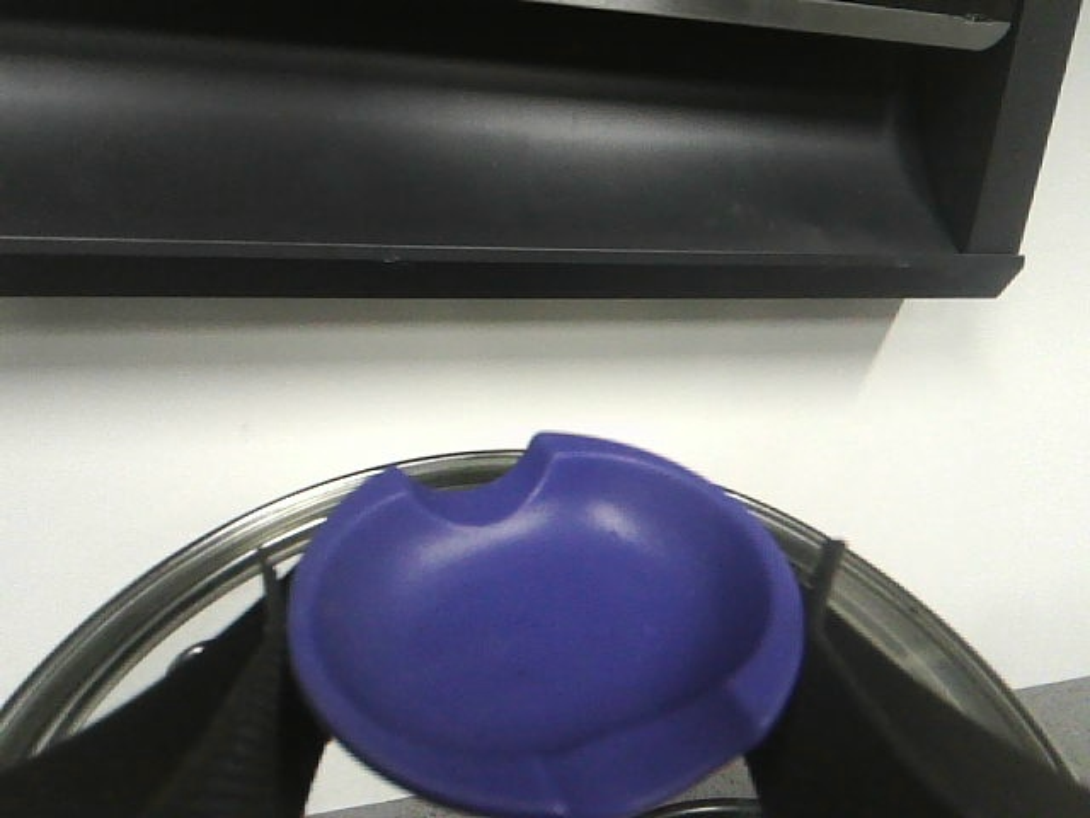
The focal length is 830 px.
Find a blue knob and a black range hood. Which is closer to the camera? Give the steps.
Blue knob: at (566, 638), depth: about 10.1 cm
Black range hood: at (498, 149), depth: about 38.4 cm
Compare the depths: 10.1 < 38.4
Closer to the camera: blue knob
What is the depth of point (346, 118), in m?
0.365
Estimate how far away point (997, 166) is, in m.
0.426
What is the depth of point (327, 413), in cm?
42.2
